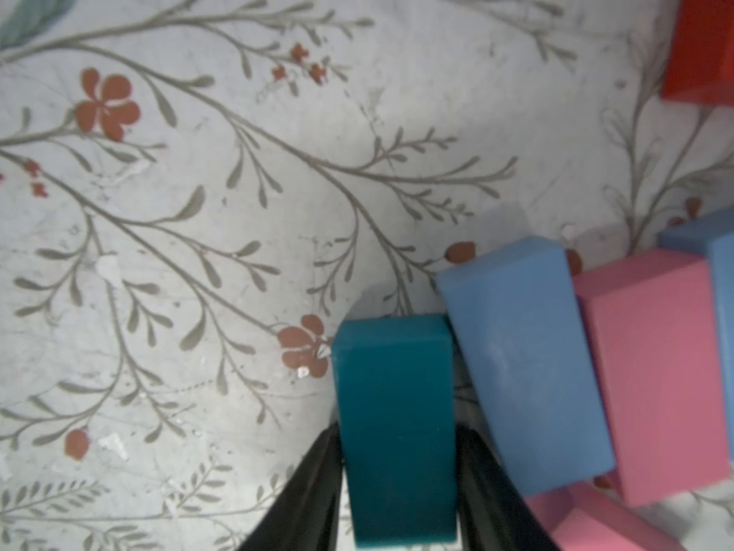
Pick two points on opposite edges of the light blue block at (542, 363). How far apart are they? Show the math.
Actual size ≈ 2.9 cm
Edge pixels: (475, 388), (588, 347)
Size in pixels = √((588 - 475)² + (388 - 347)²) = 120 px
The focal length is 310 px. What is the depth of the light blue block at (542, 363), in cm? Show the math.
Distance from the camera = focal length × actual size / size in pixels = 310 × 2.9 / 120 = 7.5 cm
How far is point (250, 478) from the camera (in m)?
0.099
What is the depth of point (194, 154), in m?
0.078
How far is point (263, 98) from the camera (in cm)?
7.6
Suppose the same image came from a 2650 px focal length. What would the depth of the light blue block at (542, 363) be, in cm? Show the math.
Distance from the camera = focal length × actual size / size in pixels = 2650 × 2.9 / 120 = 64.0 cm
